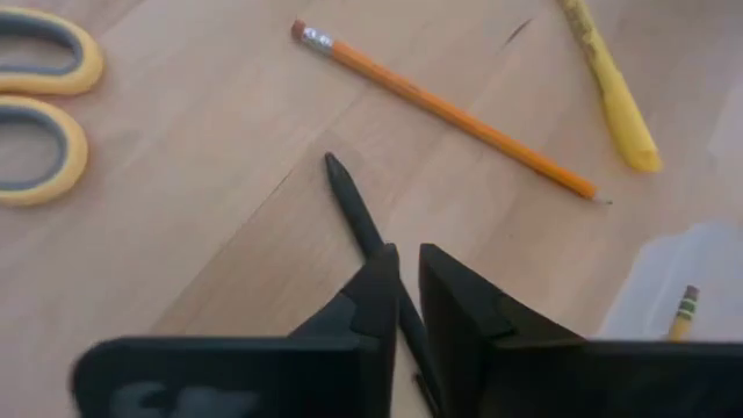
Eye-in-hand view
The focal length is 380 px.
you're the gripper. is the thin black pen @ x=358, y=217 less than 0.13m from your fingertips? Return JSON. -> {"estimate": true}
